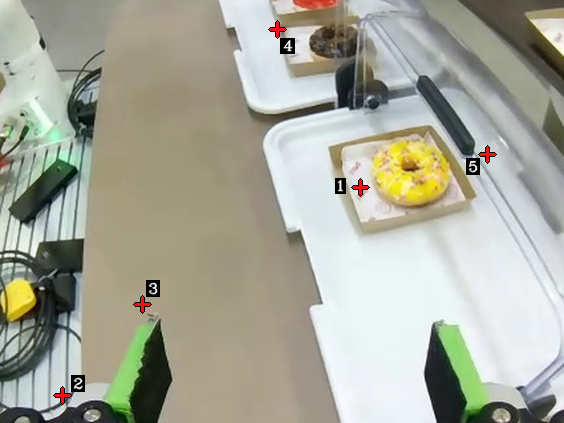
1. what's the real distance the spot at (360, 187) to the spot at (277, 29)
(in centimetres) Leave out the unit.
40
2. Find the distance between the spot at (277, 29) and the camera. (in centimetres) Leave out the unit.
83
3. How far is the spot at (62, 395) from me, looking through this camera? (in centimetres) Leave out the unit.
61
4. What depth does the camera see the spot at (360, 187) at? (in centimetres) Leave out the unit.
59
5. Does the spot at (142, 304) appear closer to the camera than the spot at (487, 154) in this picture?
No.
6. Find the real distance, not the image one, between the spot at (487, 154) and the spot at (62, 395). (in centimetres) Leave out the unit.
62
